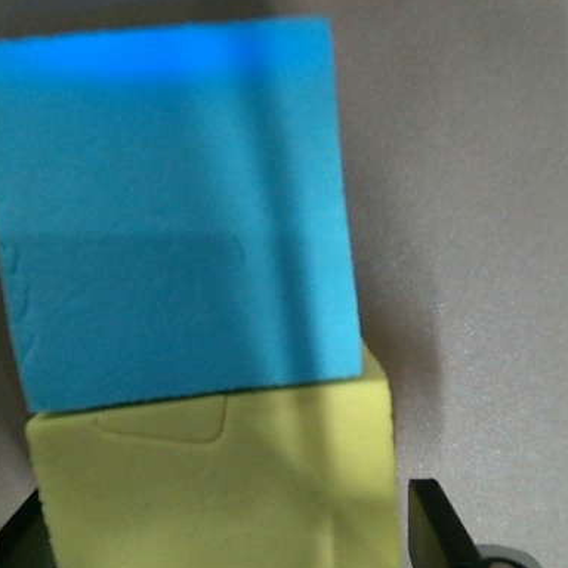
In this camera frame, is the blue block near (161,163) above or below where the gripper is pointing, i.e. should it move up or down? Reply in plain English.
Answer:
Up, in its own frame.
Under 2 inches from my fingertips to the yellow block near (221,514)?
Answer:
no
